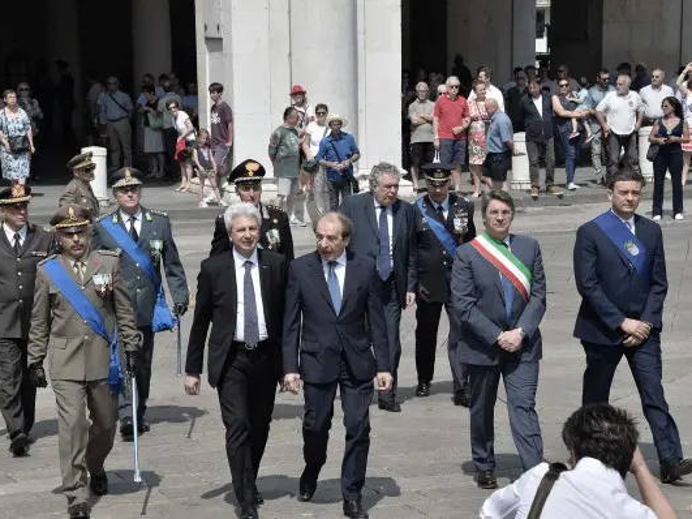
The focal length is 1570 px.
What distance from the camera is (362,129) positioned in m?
22.8

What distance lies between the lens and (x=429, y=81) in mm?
28421

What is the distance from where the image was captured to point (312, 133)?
20.4 m

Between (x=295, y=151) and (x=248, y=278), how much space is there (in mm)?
11392

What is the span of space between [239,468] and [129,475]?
136 centimetres

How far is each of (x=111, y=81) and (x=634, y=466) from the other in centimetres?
2077

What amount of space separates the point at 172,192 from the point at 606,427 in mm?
18672

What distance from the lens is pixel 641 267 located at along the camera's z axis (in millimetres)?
9158

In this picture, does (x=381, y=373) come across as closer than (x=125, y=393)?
Yes

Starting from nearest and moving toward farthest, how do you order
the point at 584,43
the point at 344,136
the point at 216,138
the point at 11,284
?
the point at 11,284, the point at 344,136, the point at 216,138, the point at 584,43

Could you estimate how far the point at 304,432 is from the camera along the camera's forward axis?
884cm

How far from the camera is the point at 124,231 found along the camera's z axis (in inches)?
414

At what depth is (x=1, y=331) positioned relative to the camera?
1026cm

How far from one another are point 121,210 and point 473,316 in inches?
112

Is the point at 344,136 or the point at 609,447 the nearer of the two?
the point at 609,447

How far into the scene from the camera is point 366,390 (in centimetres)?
870

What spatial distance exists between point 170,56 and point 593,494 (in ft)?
83.4

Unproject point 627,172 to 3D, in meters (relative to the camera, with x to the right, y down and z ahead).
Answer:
(1.64, -0.51, 9.17)

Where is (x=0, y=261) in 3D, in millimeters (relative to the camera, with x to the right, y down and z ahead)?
(-2275, 13, 10323)

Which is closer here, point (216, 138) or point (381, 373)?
point (381, 373)

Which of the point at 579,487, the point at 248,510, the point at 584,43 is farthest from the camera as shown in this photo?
the point at 584,43

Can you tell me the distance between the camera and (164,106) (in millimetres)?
25097

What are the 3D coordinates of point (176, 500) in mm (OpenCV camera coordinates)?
(-984, 1396, 9109)
